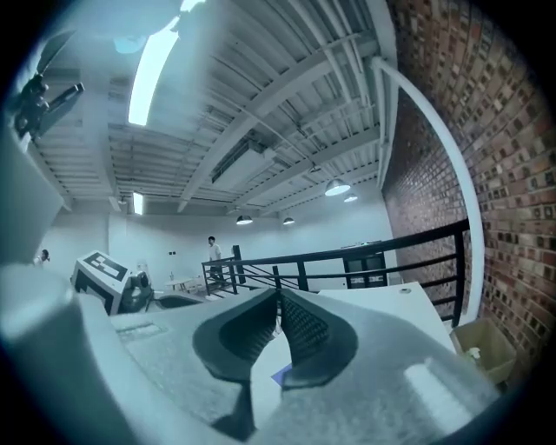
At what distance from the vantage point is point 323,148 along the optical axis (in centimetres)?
268.8

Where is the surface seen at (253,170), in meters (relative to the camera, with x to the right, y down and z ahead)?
(-0.539, -1.071, 2.524)

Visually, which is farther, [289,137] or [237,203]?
[237,203]

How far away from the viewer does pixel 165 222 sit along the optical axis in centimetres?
339.9

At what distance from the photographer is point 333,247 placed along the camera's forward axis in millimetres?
6069

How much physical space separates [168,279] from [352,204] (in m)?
7.656

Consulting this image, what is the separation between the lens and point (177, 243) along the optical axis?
3577mm

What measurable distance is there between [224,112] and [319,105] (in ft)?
4.629

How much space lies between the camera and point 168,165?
203.1 cm

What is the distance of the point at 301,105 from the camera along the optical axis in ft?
5.101

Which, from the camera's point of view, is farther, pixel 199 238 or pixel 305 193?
pixel 305 193

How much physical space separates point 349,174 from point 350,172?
68 mm

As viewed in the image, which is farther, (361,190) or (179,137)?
(361,190)

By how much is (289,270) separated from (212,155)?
19.080ft

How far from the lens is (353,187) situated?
555.8 cm

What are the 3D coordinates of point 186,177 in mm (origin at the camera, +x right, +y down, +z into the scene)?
(-2198, -1080, 2614)

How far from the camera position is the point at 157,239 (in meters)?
3.123
